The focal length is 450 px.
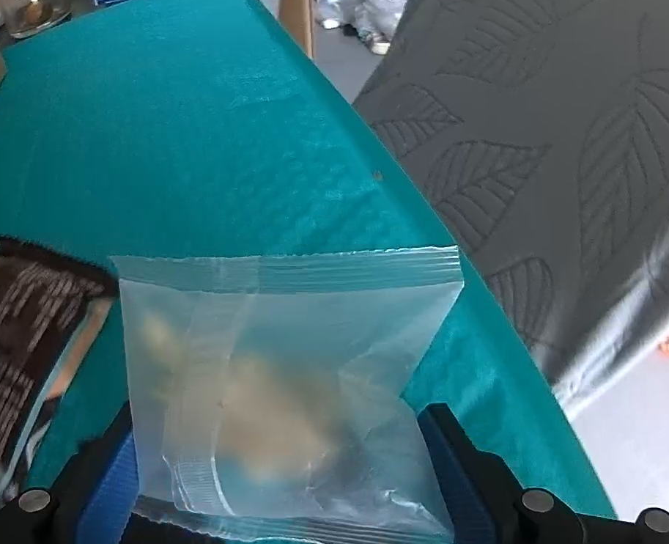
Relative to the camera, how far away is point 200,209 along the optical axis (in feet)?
0.572

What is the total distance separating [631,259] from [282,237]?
22.8 cm

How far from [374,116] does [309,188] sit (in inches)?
12.40

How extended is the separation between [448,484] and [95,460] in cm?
7.4

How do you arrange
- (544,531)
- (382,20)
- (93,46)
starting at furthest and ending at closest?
(382,20), (93,46), (544,531)

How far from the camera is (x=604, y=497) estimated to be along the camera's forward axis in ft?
0.345

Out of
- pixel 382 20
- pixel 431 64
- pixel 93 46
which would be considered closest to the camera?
pixel 93 46

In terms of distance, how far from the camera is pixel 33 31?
32.2cm

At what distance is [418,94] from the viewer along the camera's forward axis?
0.411 metres

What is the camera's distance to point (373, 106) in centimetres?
46.5

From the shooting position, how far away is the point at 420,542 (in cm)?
8.8

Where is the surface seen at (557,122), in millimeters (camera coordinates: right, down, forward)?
(165, -109, 290)

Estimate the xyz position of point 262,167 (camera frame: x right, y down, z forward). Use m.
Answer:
(-0.030, -0.045, 0.188)

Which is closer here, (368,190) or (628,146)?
(368,190)

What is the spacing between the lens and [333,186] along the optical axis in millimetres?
181

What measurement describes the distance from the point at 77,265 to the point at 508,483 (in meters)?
0.147

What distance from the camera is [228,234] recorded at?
0.167 meters

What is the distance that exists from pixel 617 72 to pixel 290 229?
256 mm

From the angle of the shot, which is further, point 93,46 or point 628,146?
point 93,46

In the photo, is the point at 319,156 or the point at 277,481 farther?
the point at 319,156

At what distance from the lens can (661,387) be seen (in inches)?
36.49

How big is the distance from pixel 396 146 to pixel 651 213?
0.256m

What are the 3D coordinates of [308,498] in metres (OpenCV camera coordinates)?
(-0.005, 0.049, 0.089)
